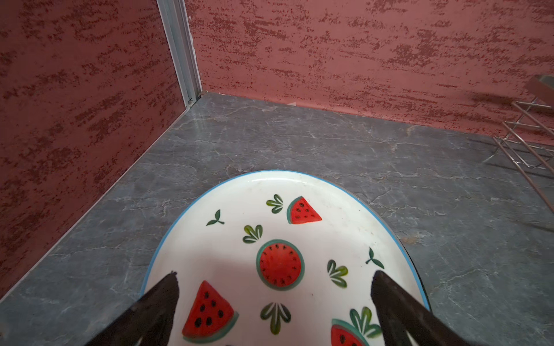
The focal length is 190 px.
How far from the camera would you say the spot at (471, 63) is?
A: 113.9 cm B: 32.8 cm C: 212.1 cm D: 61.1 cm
B
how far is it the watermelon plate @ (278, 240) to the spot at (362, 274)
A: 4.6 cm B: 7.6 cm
B
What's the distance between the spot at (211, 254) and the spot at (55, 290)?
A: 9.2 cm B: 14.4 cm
B
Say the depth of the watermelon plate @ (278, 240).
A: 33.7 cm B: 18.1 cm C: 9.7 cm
B
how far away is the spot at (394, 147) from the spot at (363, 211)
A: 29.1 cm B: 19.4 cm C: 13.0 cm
B
